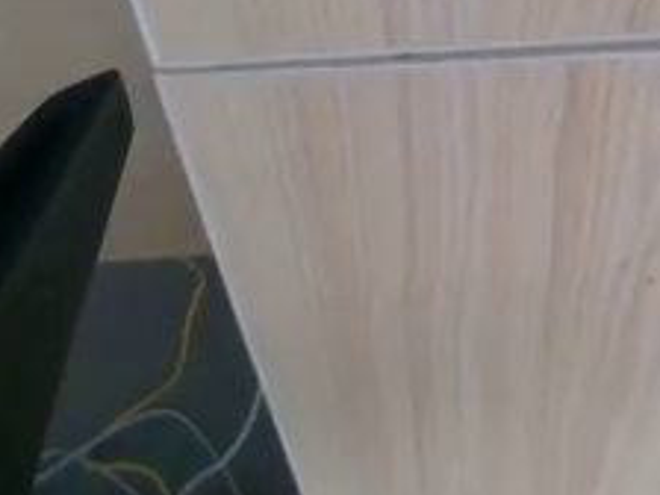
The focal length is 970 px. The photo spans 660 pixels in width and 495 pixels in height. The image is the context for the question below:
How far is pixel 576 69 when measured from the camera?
40.0cm

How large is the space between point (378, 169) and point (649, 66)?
0.14 metres

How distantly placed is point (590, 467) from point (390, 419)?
0.19 m

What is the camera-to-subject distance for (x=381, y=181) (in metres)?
0.47

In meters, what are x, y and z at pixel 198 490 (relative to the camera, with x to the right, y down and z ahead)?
(-0.149, 0.283, 1.198)

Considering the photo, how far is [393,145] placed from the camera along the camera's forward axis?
446mm

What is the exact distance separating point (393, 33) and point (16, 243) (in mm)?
306

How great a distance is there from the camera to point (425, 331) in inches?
23.21

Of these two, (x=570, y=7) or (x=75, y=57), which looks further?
(x=75, y=57)

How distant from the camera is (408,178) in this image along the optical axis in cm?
47.0

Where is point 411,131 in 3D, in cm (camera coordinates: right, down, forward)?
(3.8, -5.4, 43.7)

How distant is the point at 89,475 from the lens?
1224 millimetres

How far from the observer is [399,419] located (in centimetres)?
67.4

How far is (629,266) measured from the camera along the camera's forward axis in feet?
1.78

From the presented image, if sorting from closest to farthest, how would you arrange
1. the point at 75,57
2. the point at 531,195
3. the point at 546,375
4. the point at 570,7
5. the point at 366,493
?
the point at 570,7
the point at 531,195
the point at 546,375
the point at 366,493
the point at 75,57

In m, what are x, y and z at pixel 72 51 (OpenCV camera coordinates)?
(-0.275, -0.214, 1.057)

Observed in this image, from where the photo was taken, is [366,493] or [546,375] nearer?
[546,375]

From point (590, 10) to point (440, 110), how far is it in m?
0.09

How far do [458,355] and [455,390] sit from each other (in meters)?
0.04

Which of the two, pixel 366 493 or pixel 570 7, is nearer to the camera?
pixel 570 7

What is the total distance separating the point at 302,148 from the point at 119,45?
655 millimetres

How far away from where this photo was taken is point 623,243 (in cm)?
52.3

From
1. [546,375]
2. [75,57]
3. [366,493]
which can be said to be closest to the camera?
[546,375]
